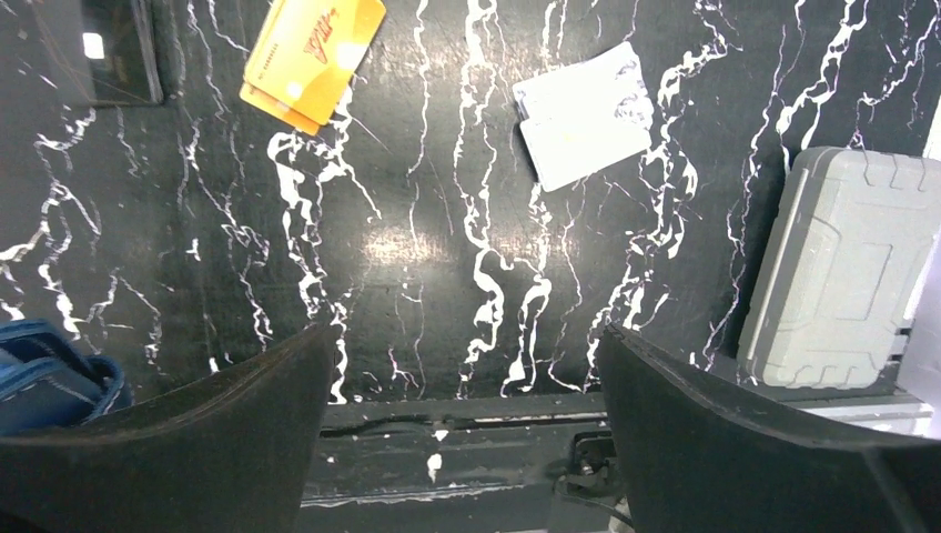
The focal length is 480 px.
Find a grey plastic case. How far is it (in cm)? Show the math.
Pixel: (855, 268)
Opposite edges: (809, 387), (879, 152)
Span in the image = √((879 − 809)² + (387 − 152)²) = 245 px
True span ≈ 19.7 cm
Distance from the camera = focal length × true span ÷ span in the image = 480 × 19.7 ÷ 245 = 38.6 cm
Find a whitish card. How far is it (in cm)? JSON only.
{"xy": [583, 123], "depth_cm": 34.5}
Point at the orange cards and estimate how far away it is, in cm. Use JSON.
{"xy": [311, 50], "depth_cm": 30.6}
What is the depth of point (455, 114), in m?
0.346
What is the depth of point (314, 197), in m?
0.348
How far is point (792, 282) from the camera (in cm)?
38.2
